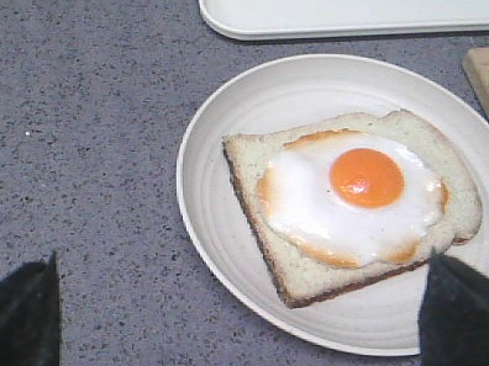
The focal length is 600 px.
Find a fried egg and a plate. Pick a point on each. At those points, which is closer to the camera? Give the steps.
Fried egg: at (348, 195), depth ≈ 33.2 cm
Plate: at (290, 91), depth ≈ 39.6 cm
Comparison: 33.2 < 39.6
Answer: fried egg
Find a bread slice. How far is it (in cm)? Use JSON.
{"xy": [304, 281], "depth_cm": 30.8}
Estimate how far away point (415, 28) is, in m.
0.448
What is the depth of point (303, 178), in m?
0.335
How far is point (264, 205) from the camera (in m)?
0.325
